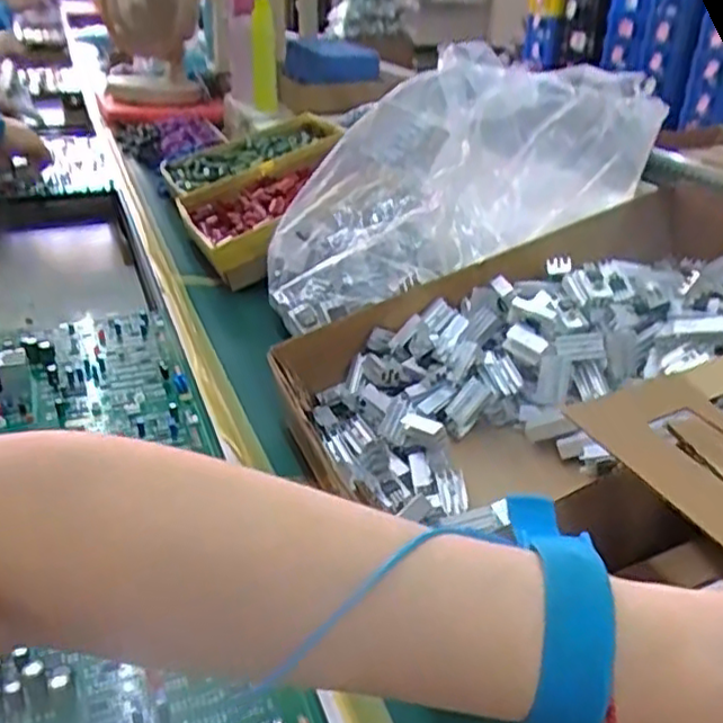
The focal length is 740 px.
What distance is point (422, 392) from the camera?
1.653ft

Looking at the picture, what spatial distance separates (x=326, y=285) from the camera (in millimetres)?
641

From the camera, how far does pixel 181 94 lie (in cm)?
167.7

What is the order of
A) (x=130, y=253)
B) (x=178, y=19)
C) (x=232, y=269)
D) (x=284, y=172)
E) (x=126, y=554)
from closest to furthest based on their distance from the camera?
(x=126, y=554) → (x=232, y=269) → (x=284, y=172) → (x=130, y=253) → (x=178, y=19)

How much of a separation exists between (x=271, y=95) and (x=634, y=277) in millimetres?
1092

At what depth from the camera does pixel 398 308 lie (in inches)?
21.60

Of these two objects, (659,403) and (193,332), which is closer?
(659,403)

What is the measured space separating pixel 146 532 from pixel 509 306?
0.359 m

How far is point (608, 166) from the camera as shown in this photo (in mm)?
657

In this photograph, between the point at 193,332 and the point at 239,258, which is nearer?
the point at 193,332

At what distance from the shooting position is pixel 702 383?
1.069 feet

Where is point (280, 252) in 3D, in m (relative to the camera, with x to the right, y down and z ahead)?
(-0.075, -0.102, 0.691)

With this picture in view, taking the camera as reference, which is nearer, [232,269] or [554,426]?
[554,426]

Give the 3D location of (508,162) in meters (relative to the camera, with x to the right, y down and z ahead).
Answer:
(0.133, -0.180, 0.671)

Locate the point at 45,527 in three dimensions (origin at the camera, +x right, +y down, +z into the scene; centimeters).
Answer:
(-8.8, 4.6, 20.7)

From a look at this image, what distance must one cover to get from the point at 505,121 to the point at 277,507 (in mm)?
510

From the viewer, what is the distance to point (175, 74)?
5.408 feet

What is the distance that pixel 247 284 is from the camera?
80.5 cm

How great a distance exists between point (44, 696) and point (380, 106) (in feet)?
1.663

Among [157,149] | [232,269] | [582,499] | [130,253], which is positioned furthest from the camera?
[157,149]

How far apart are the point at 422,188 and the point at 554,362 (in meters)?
0.258

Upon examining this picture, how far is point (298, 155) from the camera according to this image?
0.971 meters

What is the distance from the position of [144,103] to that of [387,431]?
1.406 metres
